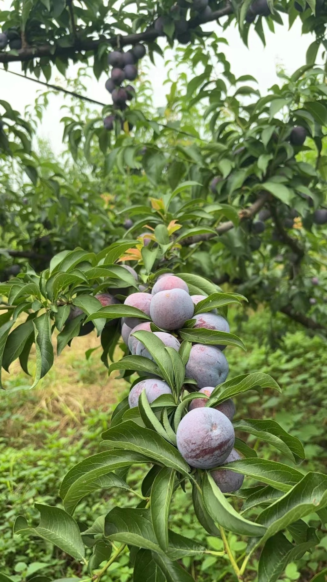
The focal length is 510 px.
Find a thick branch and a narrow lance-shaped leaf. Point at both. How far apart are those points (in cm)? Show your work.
Thick branch: pixel (229, 223), depth ≈ 103.5 cm
Narrow lance-shaped leaf: pixel (162, 504), depth ≈ 41.5 cm
Difference across the image ≈ 33.6 cm
Depth difference = 103.5 - 41.5 = 62.0 cm
Straight-line distance = √(difference across the image² + depth difference²) = √(33.6² + 62.0²) = 70.5 cm
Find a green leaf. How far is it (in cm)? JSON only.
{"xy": [146, 445], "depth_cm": 43.7}
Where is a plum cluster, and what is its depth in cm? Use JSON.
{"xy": [200, 368], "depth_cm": 52.6}
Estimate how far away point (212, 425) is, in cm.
42.9
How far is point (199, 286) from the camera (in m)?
0.70
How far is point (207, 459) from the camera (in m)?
0.43
